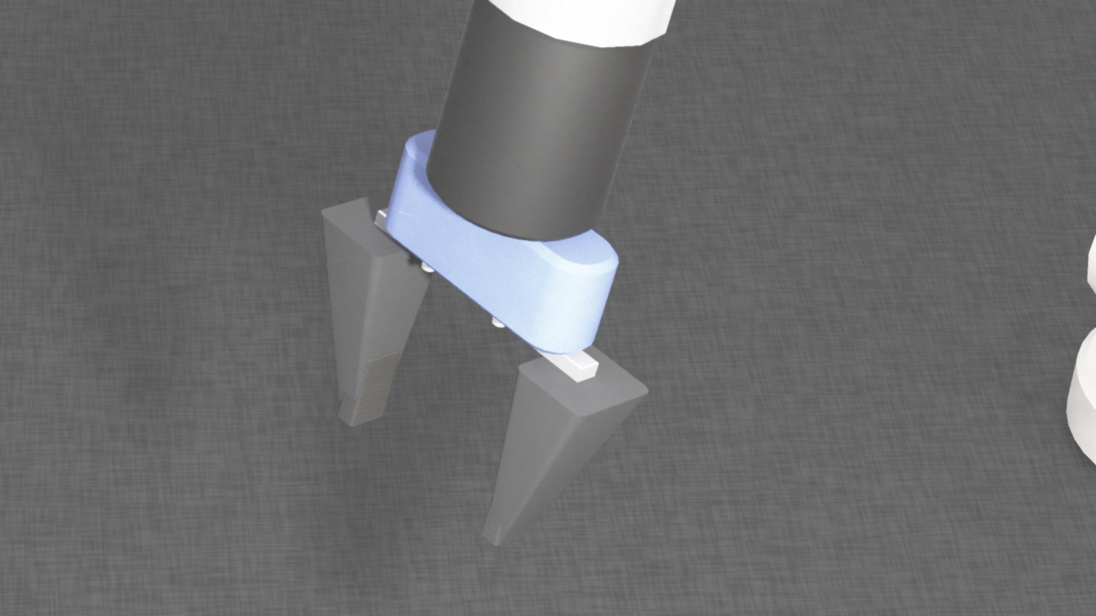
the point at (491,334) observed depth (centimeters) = 173
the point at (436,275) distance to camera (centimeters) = 176
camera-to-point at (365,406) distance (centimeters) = 126
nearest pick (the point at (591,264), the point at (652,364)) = point at (591,264)
